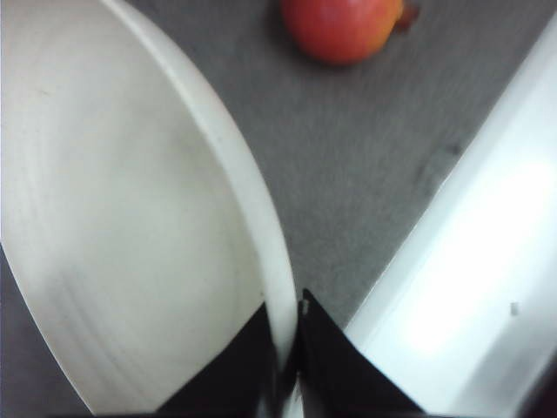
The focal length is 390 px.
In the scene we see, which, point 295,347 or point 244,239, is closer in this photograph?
point 295,347

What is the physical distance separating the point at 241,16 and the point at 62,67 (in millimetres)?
198

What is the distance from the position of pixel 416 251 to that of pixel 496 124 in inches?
4.28

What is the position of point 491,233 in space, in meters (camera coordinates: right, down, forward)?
(0.142, 0.018, 0.281)

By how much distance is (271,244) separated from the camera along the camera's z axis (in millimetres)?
91

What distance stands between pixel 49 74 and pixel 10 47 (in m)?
0.02

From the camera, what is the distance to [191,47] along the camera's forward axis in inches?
12.25

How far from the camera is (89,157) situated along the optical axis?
163mm

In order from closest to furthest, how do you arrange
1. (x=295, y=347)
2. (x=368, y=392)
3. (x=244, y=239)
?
(x=368, y=392) → (x=295, y=347) → (x=244, y=239)

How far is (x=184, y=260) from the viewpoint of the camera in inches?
5.96

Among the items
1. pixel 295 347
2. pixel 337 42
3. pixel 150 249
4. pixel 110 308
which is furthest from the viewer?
pixel 337 42

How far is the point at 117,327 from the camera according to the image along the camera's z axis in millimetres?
196

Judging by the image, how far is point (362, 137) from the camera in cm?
29.4

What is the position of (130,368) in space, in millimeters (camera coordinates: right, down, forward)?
(-78, 78, 194)

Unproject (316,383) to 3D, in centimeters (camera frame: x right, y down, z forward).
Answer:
(0.5, 3.5, 8.0)

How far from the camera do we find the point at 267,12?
1.011 ft

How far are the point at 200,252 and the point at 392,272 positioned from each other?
0.584ft

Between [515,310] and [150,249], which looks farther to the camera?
[515,310]

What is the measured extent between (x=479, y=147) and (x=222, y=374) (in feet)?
0.88

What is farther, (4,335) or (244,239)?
(4,335)

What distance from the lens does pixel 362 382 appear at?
77 millimetres

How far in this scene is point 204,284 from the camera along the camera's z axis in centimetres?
14.9

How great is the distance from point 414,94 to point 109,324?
0.25m
